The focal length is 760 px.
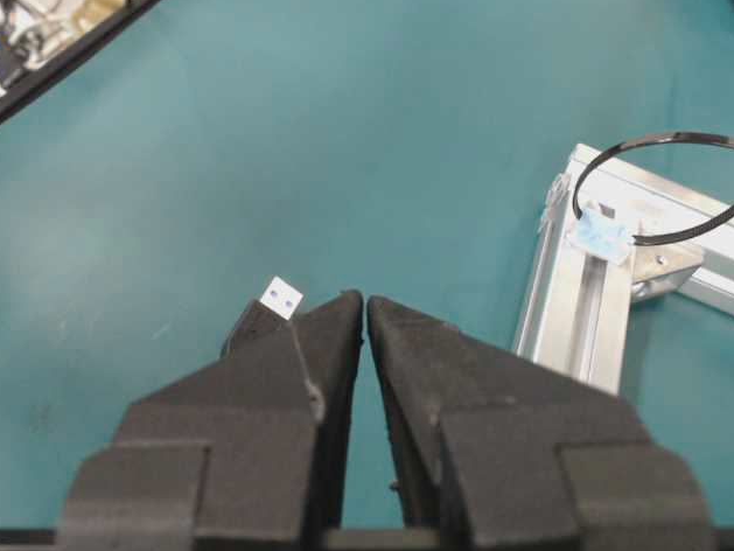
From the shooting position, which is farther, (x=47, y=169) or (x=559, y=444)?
(x=47, y=169)

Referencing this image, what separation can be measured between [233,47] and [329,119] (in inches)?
2.38

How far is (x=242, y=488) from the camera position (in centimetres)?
6.9

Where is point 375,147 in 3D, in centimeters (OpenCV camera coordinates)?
(0.3, -5.2, 31.0)

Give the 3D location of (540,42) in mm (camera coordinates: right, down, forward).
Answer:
(90, -121, 396)

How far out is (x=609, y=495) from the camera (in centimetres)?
6.9

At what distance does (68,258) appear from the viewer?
0.248 meters

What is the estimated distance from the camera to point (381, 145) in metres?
0.312

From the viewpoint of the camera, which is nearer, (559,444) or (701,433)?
(559,444)

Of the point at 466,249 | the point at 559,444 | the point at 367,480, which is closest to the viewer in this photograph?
the point at 559,444

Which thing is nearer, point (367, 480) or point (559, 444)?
point (559, 444)

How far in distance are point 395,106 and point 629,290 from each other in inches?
5.13

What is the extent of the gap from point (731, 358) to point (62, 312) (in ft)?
0.804

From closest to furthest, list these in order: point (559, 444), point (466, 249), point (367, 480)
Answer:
point (559, 444) < point (367, 480) < point (466, 249)

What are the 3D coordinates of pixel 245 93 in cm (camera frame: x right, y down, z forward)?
(-5.1, -7.6, 31.9)

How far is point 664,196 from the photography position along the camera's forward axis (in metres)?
0.304

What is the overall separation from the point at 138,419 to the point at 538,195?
260mm

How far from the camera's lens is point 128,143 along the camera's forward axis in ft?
0.942

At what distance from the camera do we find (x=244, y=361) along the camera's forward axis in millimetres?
100

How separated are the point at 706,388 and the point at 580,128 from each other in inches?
5.19

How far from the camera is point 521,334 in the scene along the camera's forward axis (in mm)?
267

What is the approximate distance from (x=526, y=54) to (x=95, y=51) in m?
0.207

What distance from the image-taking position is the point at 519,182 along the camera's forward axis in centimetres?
31.6
